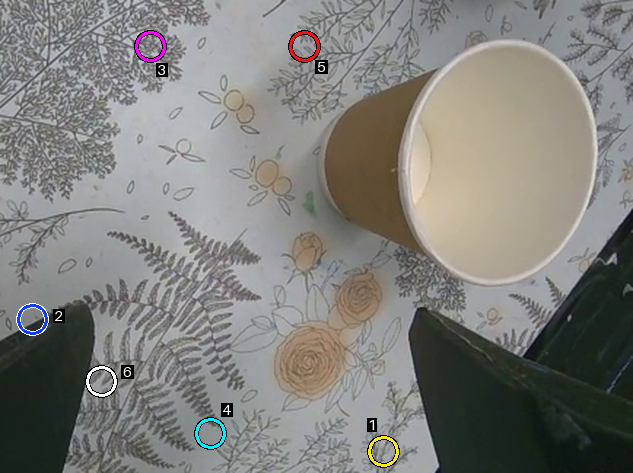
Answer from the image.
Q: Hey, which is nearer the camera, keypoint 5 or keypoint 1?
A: keypoint 5
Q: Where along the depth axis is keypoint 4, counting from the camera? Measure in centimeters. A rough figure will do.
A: 27
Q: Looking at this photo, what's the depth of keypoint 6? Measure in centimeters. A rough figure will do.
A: 25
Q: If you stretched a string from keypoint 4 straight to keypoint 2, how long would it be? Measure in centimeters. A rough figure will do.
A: 10
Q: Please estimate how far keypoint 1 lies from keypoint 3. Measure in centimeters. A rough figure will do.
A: 24
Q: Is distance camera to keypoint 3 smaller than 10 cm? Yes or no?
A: No.
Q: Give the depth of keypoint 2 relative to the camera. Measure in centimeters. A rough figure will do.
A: 23
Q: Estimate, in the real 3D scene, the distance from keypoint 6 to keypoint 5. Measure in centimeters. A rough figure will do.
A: 18
